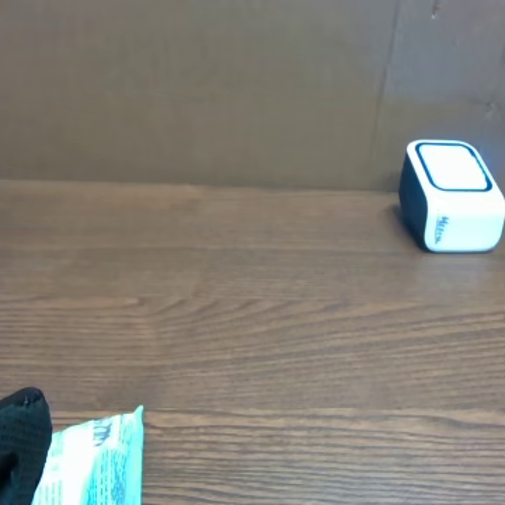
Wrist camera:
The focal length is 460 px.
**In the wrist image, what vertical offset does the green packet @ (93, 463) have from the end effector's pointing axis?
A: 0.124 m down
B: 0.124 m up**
A

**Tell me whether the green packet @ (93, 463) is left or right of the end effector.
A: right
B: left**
B

